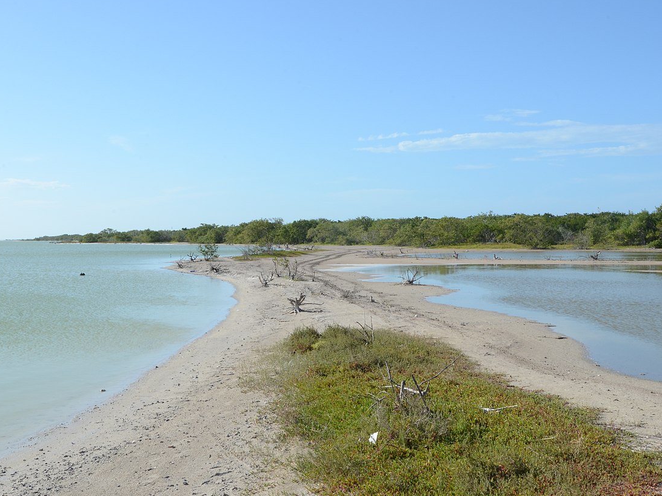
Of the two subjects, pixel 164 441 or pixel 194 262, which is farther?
pixel 194 262

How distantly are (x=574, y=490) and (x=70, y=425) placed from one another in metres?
8.35

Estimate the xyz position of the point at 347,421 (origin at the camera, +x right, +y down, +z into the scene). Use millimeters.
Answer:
(244, 2562, 7600)

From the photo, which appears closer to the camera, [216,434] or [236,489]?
[236,489]

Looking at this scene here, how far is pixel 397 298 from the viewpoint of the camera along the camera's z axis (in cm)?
2768

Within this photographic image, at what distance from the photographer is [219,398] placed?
10.2 meters

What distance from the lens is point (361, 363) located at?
36.0 ft

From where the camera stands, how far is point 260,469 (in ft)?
22.0

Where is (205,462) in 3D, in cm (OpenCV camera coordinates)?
(-174, 298, 715)

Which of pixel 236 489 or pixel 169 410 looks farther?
pixel 169 410

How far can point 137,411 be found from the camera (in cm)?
989

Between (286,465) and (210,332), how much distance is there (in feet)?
43.1

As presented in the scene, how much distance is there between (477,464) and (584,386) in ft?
20.6

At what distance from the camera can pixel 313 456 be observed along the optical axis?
659 cm

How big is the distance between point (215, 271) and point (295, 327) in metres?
33.0

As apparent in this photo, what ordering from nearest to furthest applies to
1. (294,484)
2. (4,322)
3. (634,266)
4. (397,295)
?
(294,484) < (4,322) < (397,295) < (634,266)

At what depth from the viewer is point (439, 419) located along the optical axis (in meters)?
7.09

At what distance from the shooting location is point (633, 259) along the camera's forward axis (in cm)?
6163

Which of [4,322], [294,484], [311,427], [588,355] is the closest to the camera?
[294,484]

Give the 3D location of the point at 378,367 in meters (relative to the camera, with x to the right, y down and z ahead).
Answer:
(0.99, 2.50, 10.77)

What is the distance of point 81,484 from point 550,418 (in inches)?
259

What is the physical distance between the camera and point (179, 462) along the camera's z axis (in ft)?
23.7

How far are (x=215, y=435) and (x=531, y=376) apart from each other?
724 cm
